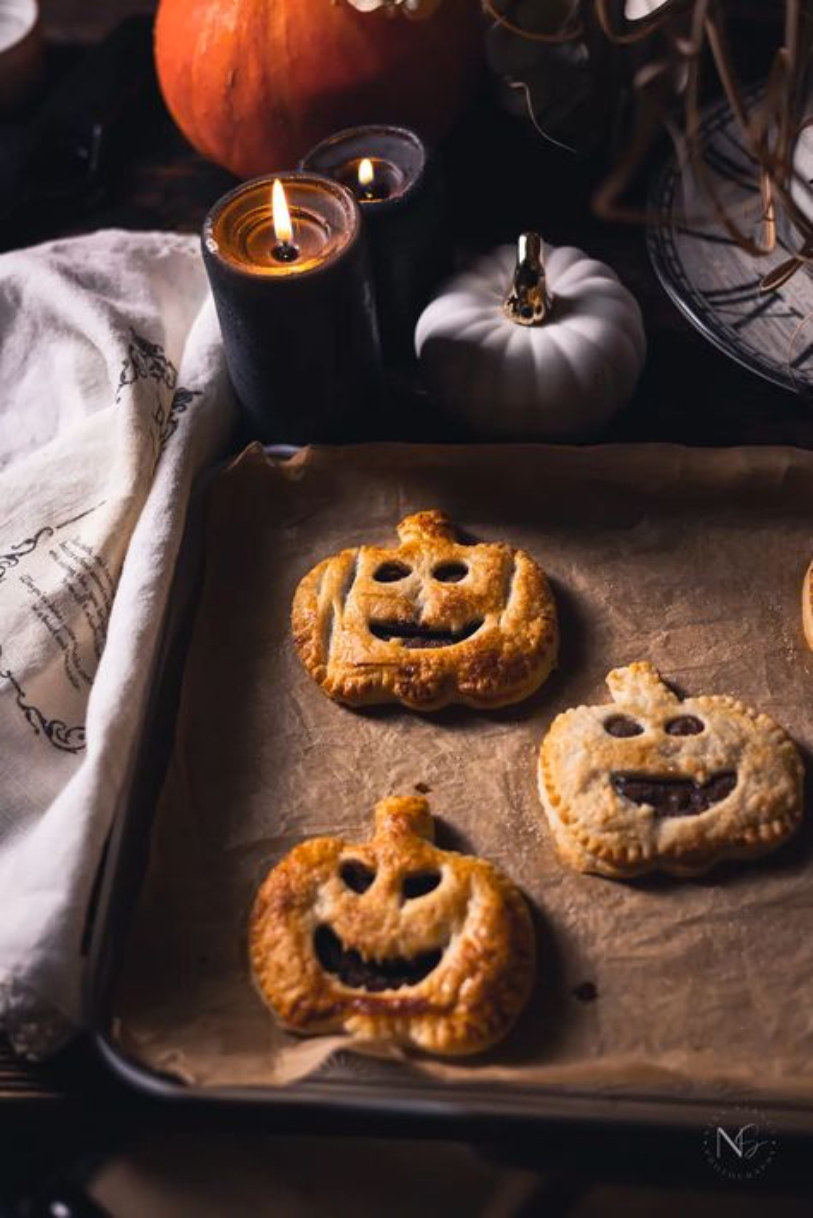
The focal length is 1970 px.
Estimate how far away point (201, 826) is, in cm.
72.7
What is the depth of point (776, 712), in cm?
74.7
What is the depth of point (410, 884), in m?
0.709
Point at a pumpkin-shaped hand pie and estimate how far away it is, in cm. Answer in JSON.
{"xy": [391, 937], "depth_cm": 68.8}
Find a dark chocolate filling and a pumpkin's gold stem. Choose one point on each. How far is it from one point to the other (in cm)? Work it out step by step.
Dark chocolate filling: pixel (371, 970), depth ~ 68.9 cm
Pumpkin's gold stem: pixel (529, 285), depth ~ 80.3 cm
Offset in the image plane ~ 26.6 cm
Depth offset = 80.3 - 68.9 = 11.4 cm
Total distance = sqrt(offset in the image plane**2 + depth offset**2) = sqrt(26.6**2 + 11.4**2) = 28.9 cm
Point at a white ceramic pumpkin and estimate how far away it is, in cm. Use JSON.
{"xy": [532, 343], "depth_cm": 80.5}
